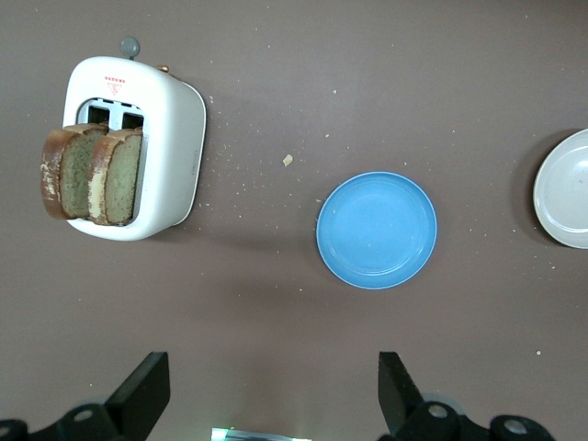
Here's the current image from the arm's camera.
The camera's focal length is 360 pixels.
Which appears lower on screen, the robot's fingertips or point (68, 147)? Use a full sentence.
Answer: In the frame, the robot's fingertips appear lower than point (68, 147).
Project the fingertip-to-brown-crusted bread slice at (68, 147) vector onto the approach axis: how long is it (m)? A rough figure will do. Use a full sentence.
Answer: Only counting the approach direction, the brown-crusted bread slice at (68, 147) is forward of the fingertip plane by 0.21 m.
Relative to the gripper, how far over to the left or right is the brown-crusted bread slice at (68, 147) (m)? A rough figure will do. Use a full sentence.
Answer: Measured sideways from the fingers, the position of the brown-crusted bread slice at (68, 147) is 0.23 m to the left.
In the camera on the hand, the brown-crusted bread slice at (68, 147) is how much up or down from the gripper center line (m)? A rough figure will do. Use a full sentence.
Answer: The gripper's vertical error to the brown-crusted bread slice at (68, 147), expressed in its own frame, is 0.12 m up.
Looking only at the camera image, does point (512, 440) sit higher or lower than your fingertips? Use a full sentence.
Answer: Point (512, 440) is lower in the camera image.
